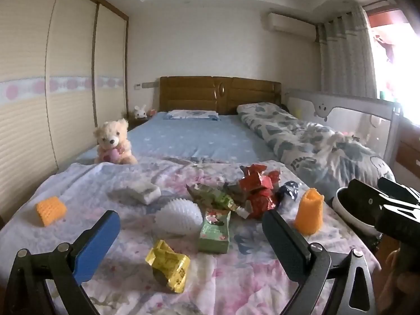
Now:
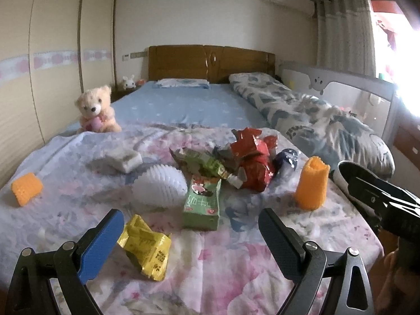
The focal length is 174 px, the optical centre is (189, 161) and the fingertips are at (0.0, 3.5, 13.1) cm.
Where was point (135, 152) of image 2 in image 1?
[154, 185]
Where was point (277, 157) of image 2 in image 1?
[279, 189]
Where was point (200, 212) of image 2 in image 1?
[213, 238]
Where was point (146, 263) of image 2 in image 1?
[171, 277]
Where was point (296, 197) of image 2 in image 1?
[296, 224]
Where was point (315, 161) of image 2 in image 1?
[312, 193]
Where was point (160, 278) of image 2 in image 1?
[180, 291]
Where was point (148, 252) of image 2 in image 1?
[172, 269]
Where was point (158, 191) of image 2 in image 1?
[178, 221]
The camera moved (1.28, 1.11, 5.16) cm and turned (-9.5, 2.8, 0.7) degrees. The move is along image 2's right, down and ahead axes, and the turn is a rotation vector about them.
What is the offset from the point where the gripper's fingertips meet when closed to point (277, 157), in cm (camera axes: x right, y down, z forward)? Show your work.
Same point in image 1: (279, 189)
Lens distortion: too large to triangulate
Depth by eye ≈ 29.8 cm
Right of the camera ≈ 16.5 cm
Down from the camera ≈ -0.8 cm
Offset = (right, down, depth) - fingertips = (16.5, -0.8, 29.8) - (0.0, 3.5, 13.1) = (16.5, -4.3, 16.7) cm
Between the fingers? no
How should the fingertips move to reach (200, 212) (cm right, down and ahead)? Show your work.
Same point in image 1: (213, 238)
Lens distortion: small
With the camera's turn undone = (213, 238) rotated by (9.5, -2.8, -0.7) degrees = (204, 205)
Shift in y = 205 - 212 = -7 px, too small to triangulate
Depth by eye ≈ 21.5 cm
Right of the camera ≈ 1.4 cm
Down from the camera ≈ 6.6 cm
Offset = (right, down, depth) - fingertips = (1.4, 6.6, 21.5) - (0.0, 3.5, 13.1) = (1.4, 3.1, 8.4) cm
Between the fingers? no
